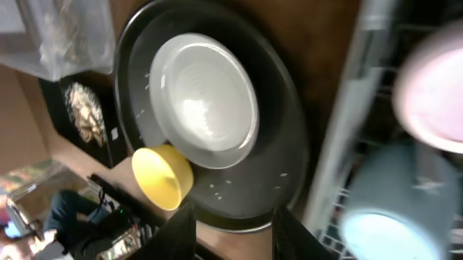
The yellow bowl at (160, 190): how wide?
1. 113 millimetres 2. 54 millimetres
1
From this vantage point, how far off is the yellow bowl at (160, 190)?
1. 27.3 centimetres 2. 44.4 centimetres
2
